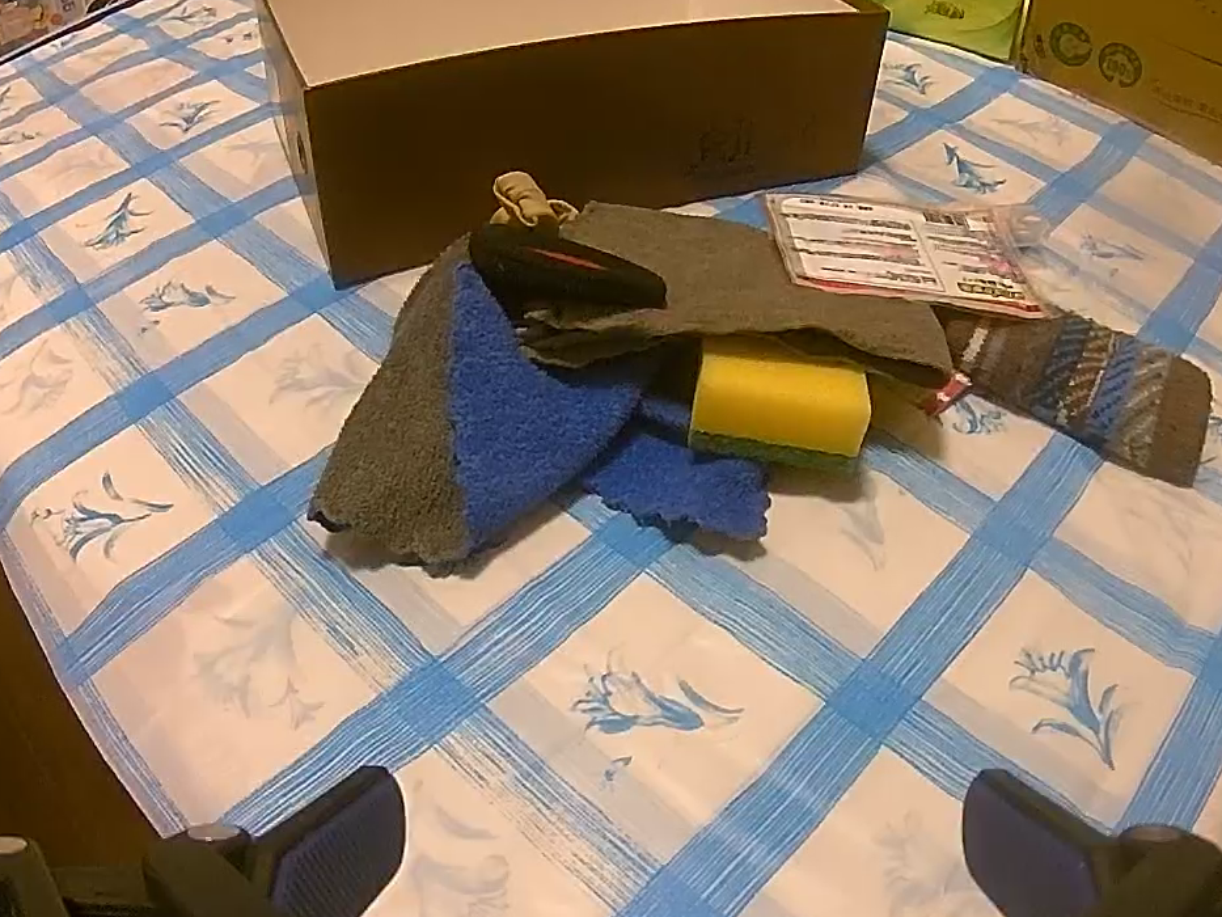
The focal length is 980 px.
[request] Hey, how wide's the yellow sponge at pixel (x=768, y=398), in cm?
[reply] 4.8 centimetres
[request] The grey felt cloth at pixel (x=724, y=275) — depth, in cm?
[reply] 43.6 centimetres
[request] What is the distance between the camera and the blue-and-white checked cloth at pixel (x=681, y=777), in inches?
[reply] 12.9 inches
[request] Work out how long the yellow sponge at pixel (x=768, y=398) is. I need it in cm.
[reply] 7.1 centimetres
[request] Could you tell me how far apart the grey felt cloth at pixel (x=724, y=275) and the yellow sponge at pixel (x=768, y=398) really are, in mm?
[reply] 83 millimetres
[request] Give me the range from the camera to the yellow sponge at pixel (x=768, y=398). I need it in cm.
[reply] 38.6 centimetres
